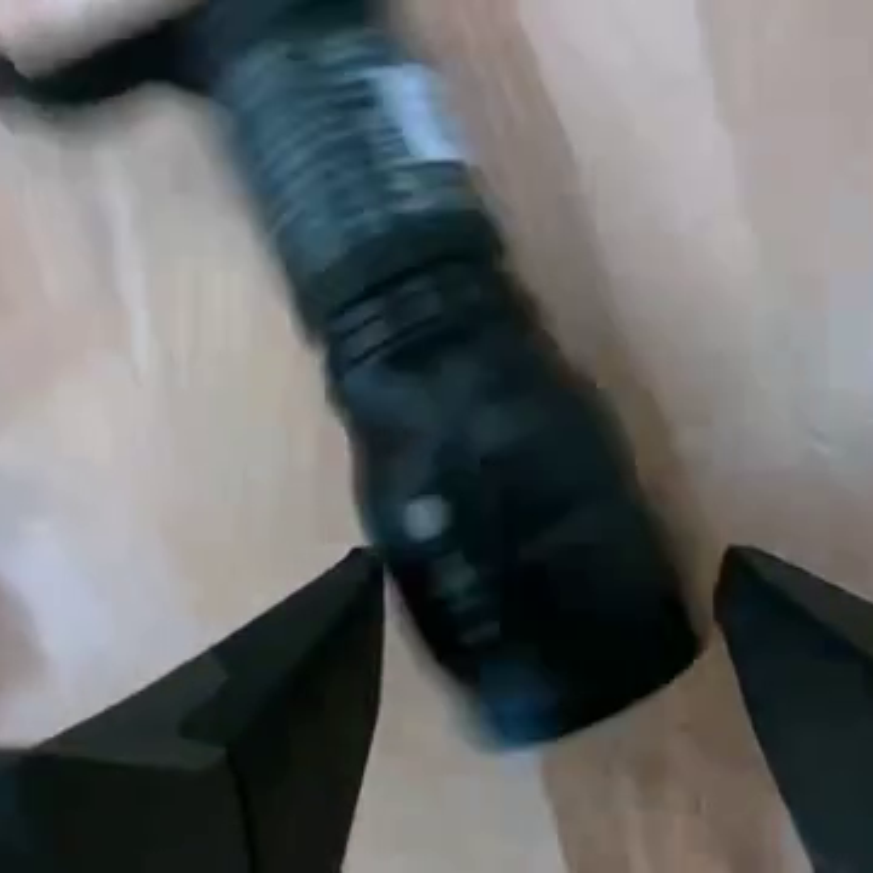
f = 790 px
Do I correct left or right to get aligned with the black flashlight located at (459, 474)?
Left
